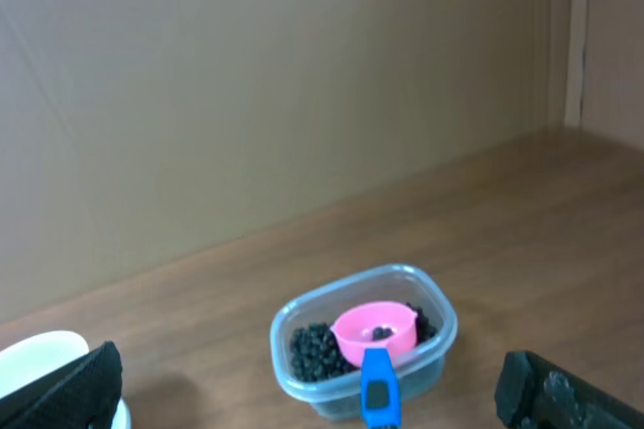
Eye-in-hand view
To center on the pink scoop, the arm must translate right.
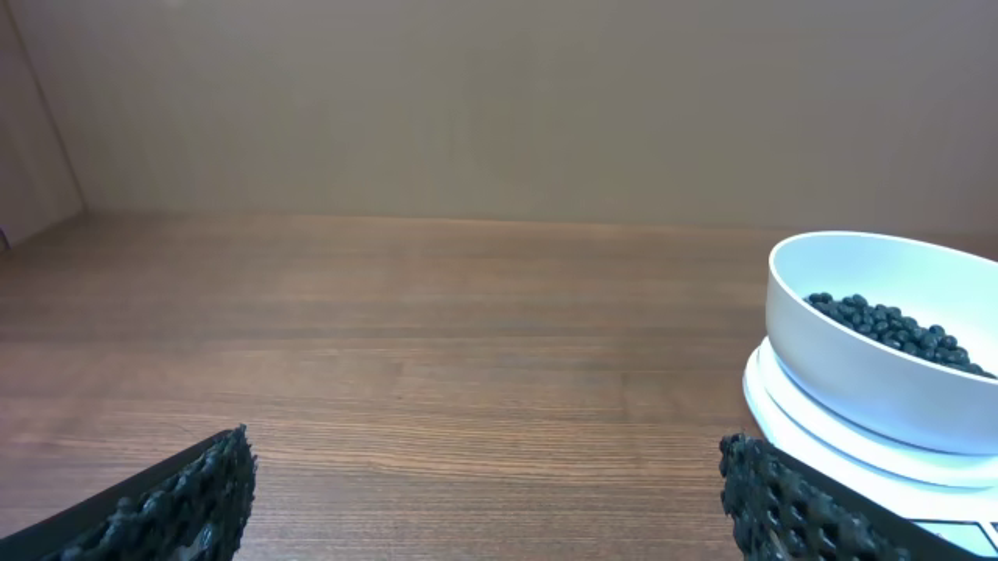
To center on the scale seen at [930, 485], the arm must translate right.
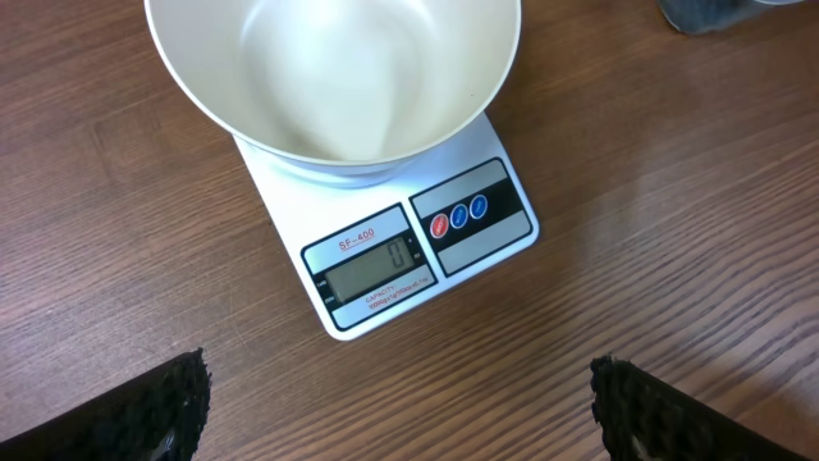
To center on the display, the arm must translate left.
